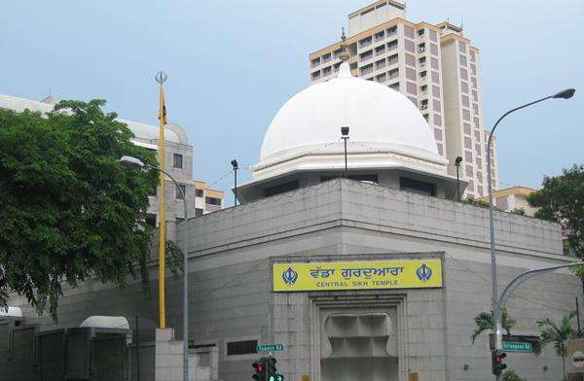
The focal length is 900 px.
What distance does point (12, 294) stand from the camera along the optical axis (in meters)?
63.5

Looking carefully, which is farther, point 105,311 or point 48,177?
point 105,311

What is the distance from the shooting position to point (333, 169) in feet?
158

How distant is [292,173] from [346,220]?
27.6 feet

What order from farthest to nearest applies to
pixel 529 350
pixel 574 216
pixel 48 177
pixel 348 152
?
pixel 574 216, pixel 348 152, pixel 48 177, pixel 529 350

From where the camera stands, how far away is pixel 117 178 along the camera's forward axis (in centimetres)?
4259

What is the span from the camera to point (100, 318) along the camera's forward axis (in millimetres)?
49531

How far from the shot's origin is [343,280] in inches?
1491

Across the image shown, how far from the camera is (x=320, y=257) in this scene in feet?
125

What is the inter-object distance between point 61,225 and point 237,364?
10.8m

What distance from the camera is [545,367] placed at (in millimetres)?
47719

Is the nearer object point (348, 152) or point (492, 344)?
point (492, 344)

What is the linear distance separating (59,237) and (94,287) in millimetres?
16584

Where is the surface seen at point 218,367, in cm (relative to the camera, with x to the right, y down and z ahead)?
(-360, 871, 4397)

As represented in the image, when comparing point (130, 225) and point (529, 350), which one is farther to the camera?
point (130, 225)

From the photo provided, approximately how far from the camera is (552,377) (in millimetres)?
47969

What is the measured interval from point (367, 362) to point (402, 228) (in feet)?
25.6

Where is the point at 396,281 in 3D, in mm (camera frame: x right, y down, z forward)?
(4405, 3831, 37750)

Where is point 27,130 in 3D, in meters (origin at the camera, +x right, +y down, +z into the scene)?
(-11.61, -2.63, 39.41)

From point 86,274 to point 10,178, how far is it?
6.00 metres

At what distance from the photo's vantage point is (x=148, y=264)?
169 ft

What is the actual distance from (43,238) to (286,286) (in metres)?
10.6

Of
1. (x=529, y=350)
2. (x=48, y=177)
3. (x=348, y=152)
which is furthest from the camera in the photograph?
(x=348, y=152)
